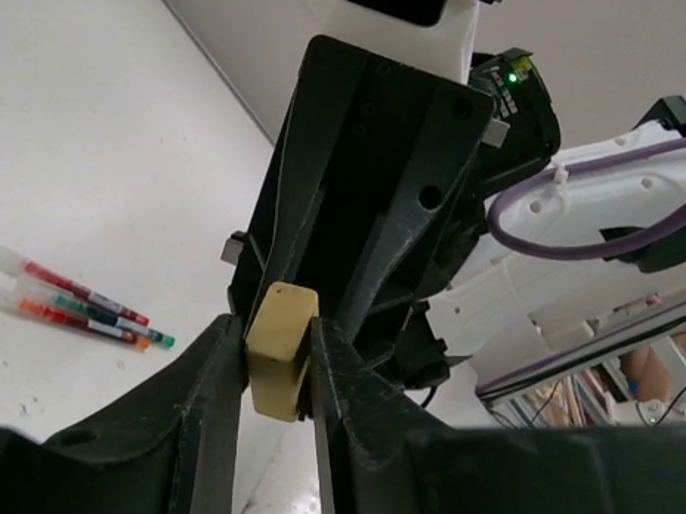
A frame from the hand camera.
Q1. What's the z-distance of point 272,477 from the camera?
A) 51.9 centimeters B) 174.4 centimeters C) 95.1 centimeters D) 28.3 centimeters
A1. A) 51.9 centimeters

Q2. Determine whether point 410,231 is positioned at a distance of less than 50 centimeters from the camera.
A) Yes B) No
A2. A) Yes

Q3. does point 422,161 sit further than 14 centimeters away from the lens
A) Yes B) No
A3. A) Yes

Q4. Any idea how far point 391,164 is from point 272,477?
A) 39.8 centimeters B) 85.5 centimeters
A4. A) 39.8 centimeters

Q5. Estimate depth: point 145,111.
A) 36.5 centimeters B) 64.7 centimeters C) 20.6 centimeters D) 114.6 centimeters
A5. B) 64.7 centimeters

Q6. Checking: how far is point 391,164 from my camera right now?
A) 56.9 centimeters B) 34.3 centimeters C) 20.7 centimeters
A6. C) 20.7 centimeters

